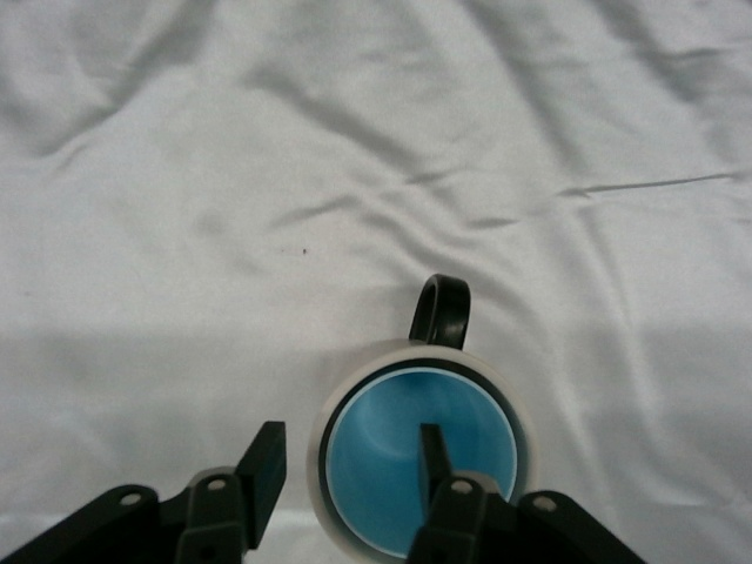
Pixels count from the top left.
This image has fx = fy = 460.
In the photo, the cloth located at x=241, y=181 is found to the left of the gripper.
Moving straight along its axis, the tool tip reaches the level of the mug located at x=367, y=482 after 3cm.
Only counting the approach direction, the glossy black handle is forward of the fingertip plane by 4cm.
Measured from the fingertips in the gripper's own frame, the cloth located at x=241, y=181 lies 7cm left, 11cm up and 11cm forward.
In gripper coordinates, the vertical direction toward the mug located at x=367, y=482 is down.
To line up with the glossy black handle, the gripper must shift right.
